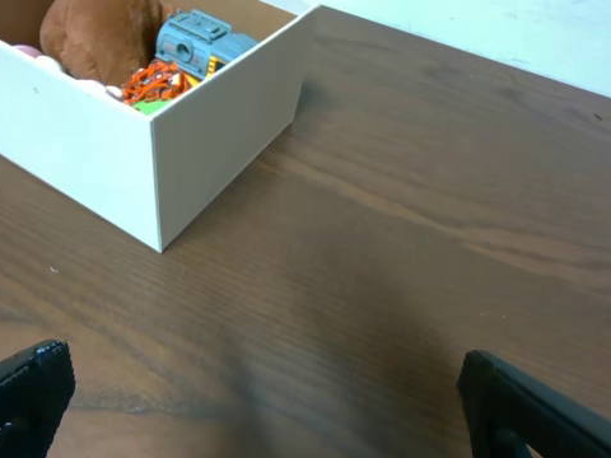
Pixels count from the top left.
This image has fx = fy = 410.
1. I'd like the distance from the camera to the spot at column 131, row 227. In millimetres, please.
248 mm.
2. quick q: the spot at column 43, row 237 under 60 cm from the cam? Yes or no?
Yes.
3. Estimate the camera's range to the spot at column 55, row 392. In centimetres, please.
8.6 cm.
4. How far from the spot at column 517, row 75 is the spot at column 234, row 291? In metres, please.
0.477 m.
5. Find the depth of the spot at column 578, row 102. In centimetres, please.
52.2 cm.
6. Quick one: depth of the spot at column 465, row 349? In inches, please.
10.3 in.
